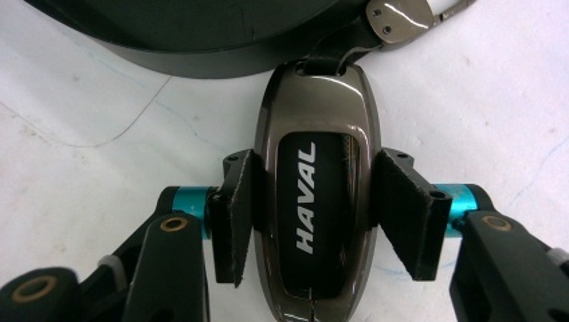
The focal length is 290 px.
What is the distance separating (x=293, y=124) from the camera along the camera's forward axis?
7.9 centimetres

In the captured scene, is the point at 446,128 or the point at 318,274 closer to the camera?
the point at 318,274

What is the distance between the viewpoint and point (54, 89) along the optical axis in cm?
11.1

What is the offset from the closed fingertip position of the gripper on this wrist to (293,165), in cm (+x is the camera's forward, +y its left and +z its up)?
(-3.0, 0.6, 0.5)

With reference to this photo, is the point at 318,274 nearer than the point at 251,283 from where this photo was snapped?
Yes

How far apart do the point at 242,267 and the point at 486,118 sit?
100mm

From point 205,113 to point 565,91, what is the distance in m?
0.131

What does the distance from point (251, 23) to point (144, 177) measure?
70mm

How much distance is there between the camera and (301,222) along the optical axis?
0.277ft

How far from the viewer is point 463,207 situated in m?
0.072

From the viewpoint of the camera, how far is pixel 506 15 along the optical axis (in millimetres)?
105

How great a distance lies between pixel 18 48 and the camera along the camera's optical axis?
111 millimetres

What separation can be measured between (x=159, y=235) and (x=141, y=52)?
0.178 ft

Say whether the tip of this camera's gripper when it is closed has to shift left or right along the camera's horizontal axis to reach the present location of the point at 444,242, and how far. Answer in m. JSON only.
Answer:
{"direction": "right", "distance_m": 0.048}

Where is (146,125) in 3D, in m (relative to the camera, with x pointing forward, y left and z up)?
(0.110, 0.052, 0.013)

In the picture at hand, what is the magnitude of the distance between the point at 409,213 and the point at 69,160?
12.1 centimetres

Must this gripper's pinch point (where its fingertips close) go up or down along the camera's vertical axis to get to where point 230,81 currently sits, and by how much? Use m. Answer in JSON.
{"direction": "up", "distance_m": 0.036}

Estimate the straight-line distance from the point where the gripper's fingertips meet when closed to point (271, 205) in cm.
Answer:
3.2

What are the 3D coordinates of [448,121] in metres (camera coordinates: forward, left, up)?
(0.106, -0.060, 0.014)

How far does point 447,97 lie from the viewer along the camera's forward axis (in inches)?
4.19

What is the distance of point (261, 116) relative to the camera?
0.084 meters

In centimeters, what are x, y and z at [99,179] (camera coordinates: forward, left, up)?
(11.1, 7.0, -0.7)

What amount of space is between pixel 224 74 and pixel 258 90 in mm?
13

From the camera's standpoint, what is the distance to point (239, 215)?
0.072 m
